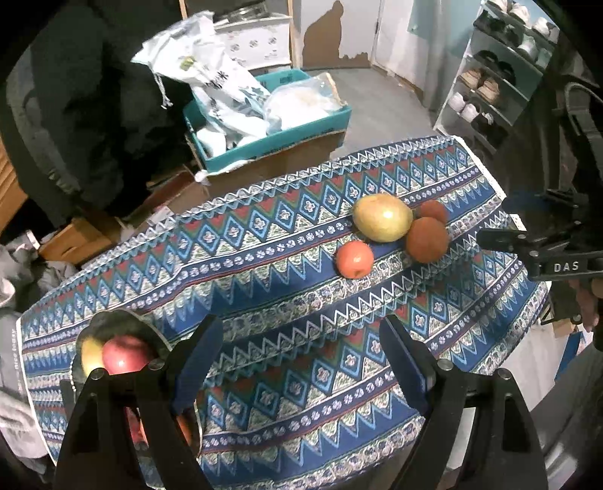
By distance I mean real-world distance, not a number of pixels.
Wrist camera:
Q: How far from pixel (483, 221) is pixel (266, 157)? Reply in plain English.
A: Straight-line distance, pixel (266, 157) to pixel (483, 221): 445 millimeters.
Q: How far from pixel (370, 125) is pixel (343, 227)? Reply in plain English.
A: Straight-line distance, pixel (343, 227) to pixel (370, 125): 925 millimeters.
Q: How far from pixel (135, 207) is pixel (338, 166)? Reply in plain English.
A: Straight-line distance, pixel (338, 166) to pixel (135, 207): 663 millimeters.
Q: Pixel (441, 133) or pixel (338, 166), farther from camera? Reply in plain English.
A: Of pixel (441, 133) and pixel (338, 166), the one sitting further away is pixel (441, 133).
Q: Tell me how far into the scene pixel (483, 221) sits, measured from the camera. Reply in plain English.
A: From the viewpoint of this photo, pixel (483, 221) is 319 millimeters away.
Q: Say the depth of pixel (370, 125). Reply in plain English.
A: Looking through the camera, pixel (370, 125) is about 969 millimeters away.
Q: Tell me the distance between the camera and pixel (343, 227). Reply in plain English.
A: Looking through the camera, pixel (343, 227) is about 316 millimeters away.
